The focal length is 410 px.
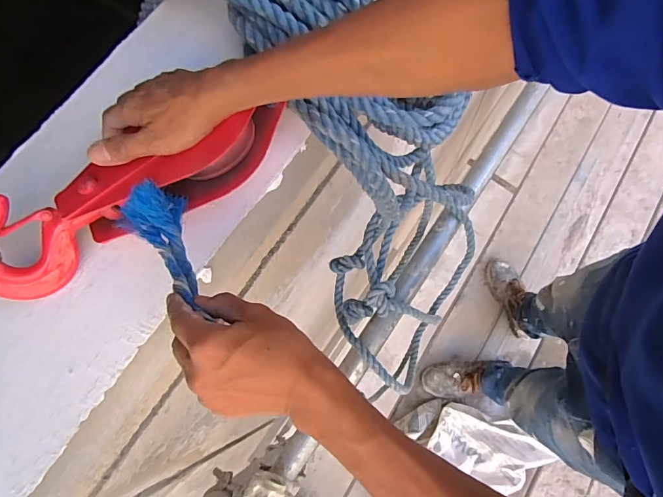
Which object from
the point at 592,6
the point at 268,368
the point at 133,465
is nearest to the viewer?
the point at 592,6

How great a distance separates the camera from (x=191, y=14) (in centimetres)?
52.8

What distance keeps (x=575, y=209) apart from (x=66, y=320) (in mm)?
1543

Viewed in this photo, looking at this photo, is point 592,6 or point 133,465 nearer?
point 592,6

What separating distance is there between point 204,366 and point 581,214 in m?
1.523

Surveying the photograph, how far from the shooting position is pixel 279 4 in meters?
0.465

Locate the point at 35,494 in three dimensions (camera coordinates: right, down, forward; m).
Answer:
(-0.282, 0.235, 0.414)

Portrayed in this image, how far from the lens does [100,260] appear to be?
45.7cm

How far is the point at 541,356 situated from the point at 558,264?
337 mm

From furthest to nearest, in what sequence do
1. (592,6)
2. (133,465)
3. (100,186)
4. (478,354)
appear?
(478,354), (133,465), (100,186), (592,6)

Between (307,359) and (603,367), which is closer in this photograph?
(307,359)

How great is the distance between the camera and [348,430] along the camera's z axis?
0.284m

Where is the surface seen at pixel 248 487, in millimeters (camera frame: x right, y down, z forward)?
(-138, 401, 702)

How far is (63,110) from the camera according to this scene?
51.3 centimetres

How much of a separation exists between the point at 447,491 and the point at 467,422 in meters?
1.087

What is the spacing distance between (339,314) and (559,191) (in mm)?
1058

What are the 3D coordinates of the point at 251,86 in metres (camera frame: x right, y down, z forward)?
(-0.064, -0.131, 0.339)

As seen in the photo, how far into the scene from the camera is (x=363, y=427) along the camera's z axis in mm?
283

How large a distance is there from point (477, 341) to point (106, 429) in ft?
3.772

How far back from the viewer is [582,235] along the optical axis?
4.706 ft

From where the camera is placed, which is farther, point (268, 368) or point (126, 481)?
point (126, 481)

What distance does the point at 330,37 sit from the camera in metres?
0.310

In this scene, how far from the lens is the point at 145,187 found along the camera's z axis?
15.04 inches
